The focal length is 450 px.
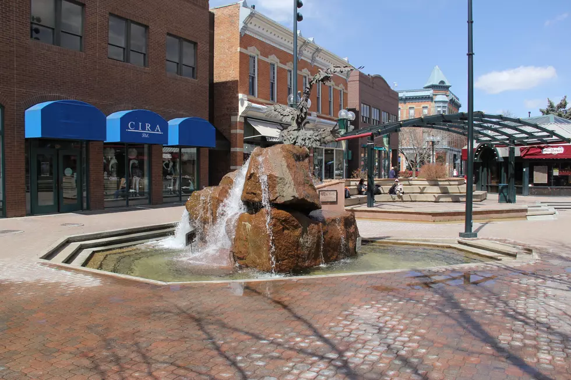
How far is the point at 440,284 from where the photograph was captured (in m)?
6.99

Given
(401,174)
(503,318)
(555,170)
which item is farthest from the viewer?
(401,174)

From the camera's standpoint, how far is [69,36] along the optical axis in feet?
53.1

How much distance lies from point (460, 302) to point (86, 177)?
14.7 metres

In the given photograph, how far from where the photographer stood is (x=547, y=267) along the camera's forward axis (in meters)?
8.27

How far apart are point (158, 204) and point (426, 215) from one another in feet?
37.3

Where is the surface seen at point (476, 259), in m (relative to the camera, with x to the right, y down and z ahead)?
(4.02, 1.47, 9.58)

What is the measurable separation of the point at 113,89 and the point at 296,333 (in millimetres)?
15430

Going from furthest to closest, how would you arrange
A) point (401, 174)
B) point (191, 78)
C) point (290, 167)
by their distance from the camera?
point (401, 174), point (191, 78), point (290, 167)

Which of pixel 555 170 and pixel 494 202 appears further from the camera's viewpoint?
pixel 555 170

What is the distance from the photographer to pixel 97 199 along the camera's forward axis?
17.2m

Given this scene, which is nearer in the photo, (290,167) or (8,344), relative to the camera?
(8,344)

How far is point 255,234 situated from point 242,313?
10.5 feet

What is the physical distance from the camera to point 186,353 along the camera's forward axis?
4363 millimetres

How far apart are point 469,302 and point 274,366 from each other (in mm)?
3162

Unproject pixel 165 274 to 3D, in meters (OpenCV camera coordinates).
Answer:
(-2.18, 1.54, 8.27)

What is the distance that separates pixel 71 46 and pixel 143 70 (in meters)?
3.20

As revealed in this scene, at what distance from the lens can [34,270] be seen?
24.9 feet

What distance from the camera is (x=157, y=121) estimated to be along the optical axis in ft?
59.2

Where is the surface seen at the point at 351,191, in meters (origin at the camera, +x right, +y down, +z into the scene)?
(3.19, 0.06, 21.89)

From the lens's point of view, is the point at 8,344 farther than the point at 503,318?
No

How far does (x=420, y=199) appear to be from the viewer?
74.3 feet

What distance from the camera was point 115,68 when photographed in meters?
17.7
